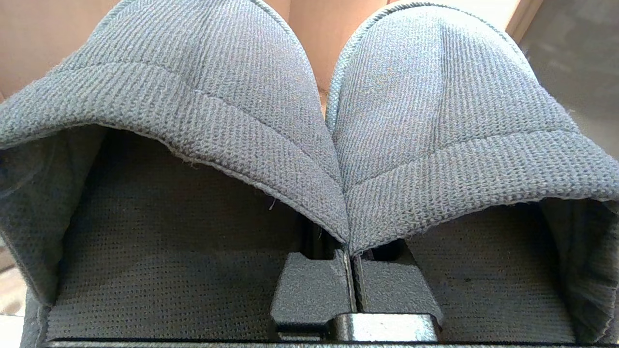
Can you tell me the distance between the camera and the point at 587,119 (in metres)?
0.972

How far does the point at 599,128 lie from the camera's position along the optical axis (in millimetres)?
958

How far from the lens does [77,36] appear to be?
0.987m

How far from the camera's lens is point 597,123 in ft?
3.144

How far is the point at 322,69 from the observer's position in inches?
59.36

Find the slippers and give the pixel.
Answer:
(310, 110)

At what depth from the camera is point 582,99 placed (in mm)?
960
